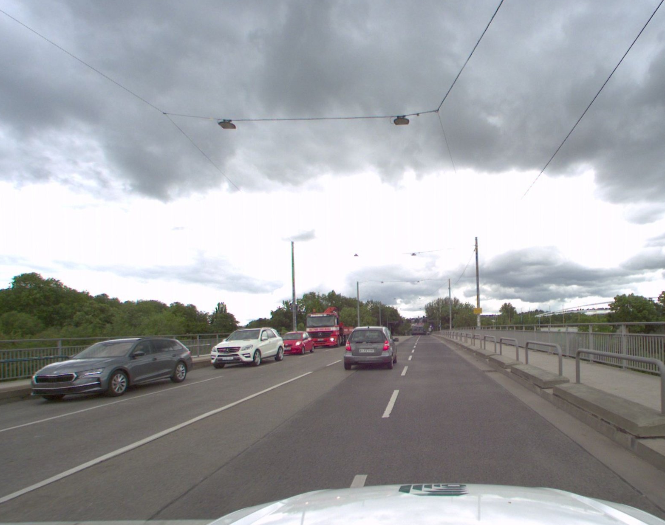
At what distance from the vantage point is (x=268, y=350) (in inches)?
812

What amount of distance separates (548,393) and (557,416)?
1.49 m

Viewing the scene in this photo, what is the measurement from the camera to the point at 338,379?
12427 mm

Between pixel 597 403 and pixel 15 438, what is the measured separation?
9.06 m

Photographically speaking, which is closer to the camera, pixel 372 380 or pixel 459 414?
pixel 459 414

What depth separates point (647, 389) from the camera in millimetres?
6868

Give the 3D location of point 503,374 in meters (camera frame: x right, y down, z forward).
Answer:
(5.26, 3.36, 11.69)

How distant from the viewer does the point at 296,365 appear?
18.6 meters

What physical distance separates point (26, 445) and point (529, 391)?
29.6 feet

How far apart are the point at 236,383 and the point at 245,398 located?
3.66 metres

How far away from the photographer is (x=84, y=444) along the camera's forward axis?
6422mm

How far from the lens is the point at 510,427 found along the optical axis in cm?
565

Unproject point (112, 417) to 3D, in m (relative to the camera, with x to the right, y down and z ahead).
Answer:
(-4.13, 3.00, 8.81)

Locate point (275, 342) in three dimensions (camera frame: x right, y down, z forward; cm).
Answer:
(-274, 398, 2170)

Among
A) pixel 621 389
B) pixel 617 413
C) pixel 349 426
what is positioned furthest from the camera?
pixel 621 389

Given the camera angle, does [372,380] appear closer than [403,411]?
No

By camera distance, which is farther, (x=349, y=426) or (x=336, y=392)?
(x=336, y=392)

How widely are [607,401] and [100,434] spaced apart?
304 inches

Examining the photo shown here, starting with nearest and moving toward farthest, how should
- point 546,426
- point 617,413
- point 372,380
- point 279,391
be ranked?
point 617,413, point 546,426, point 279,391, point 372,380

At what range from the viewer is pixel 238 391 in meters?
11.1

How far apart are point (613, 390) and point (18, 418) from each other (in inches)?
466

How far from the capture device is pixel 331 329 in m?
34.8

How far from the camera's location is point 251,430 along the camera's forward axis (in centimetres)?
651
